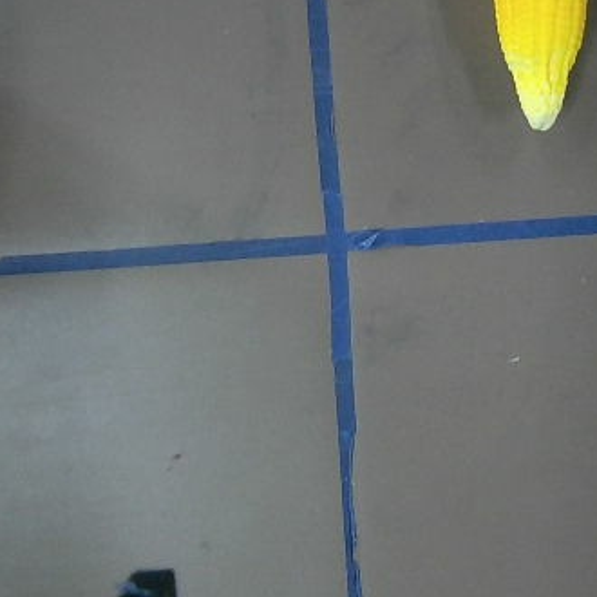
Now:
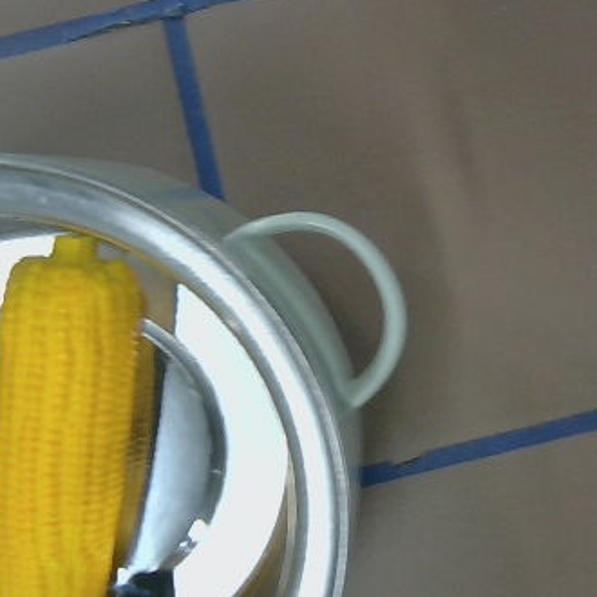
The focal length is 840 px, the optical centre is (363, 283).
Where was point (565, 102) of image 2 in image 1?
out of view
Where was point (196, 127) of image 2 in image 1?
out of view
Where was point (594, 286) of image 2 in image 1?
[175, 129]
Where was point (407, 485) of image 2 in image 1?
out of view
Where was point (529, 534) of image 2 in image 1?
[91, 350]
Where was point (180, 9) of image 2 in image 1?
out of view
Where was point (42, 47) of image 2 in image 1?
out of view
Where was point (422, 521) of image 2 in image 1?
out of view
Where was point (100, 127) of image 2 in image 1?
out of view
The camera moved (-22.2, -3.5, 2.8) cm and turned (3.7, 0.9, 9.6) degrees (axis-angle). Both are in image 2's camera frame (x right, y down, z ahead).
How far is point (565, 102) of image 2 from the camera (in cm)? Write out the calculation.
Same point in image 1: out of view, so can't triangulate
Estimated depth ≈ 39.3 cm
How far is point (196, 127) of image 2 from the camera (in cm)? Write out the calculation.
Same point in image 1: out of view, so can't triangulate
Estimated depth ≈ 38.8 cm
